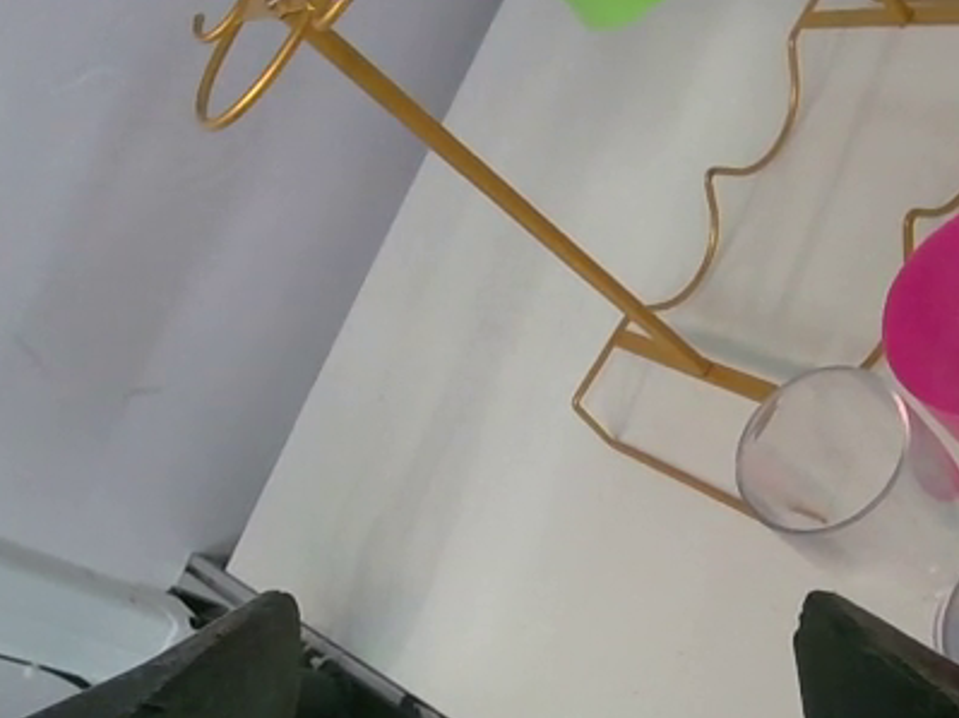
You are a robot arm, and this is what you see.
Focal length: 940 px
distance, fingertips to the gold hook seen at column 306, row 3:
26.0 centimetres
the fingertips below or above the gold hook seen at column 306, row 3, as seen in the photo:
below
